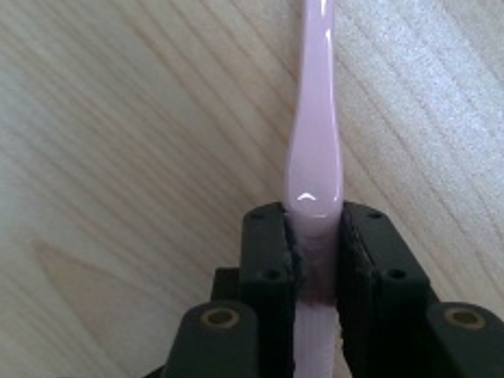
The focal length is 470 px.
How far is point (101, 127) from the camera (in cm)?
11.2
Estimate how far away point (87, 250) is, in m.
0.121
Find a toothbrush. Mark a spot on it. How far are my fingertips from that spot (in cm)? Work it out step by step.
Where the fingertips would meet: pixel (308, 242), depth ≈ 11.2 cm
Toothbrush: pixel (313, 155), depth ≈ 9.4 cm
Ahead = object depth − fingertip depth = 9.4 − 11.2 = -1.8 cm
Right of the fingertips ≈ 0.0 cm
Down from the fingertips ≈ -1.8 cm
Straight-line distance = √(ahead² + right² + down²) = √((-1.8)² + 0.0² + (-1.8)²) = 2.5 cm
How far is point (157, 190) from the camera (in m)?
0.116
